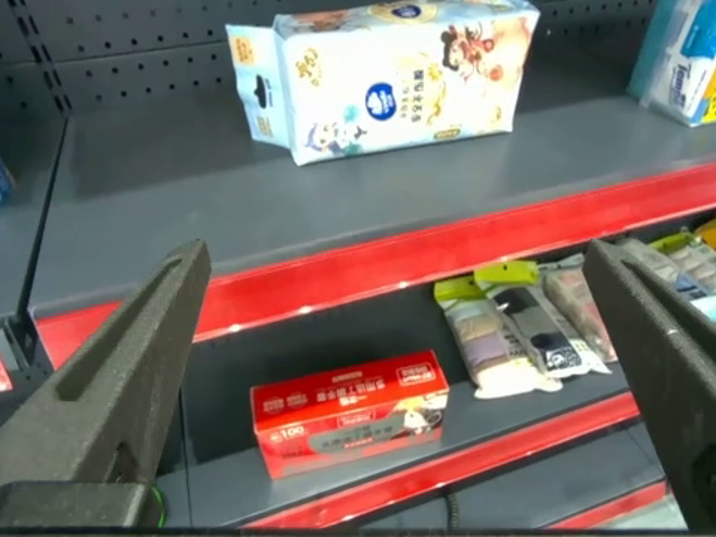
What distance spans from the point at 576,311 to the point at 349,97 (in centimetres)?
57.2

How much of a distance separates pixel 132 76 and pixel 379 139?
0.926 ft

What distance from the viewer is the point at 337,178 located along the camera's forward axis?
0.400 m

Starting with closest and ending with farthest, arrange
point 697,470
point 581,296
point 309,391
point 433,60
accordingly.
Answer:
point 697,470 → point 433,60 → point 309,391 → point 581,296

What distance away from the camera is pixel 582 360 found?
0.695 m

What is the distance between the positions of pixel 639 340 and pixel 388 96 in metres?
0.329

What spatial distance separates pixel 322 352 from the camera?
76.4cm

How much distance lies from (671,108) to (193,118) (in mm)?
474

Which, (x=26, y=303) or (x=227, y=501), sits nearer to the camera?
(x=26, y=303)

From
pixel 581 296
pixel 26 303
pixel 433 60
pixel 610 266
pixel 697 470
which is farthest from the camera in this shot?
pixel 581 296

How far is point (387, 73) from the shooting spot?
380mm

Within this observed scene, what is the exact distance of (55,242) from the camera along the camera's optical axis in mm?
348

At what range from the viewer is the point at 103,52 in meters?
0.484

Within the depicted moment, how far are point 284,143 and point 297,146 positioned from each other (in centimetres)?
4.0

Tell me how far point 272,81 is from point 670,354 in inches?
14.72

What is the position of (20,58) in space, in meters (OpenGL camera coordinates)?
(-0.325, 0.201, -0.465)

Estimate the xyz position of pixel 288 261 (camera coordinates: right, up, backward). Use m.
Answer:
(-0.048, 0.004, -0.330)

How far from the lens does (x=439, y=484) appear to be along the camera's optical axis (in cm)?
63.6

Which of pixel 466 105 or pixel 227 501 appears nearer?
pixel 466 105

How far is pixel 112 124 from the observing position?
0.486 m

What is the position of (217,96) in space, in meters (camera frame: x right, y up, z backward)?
(-0.154, 0.187, -0.527)

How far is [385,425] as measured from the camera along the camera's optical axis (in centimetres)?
59.1

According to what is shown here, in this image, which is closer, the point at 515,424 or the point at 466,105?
the point at 466,105
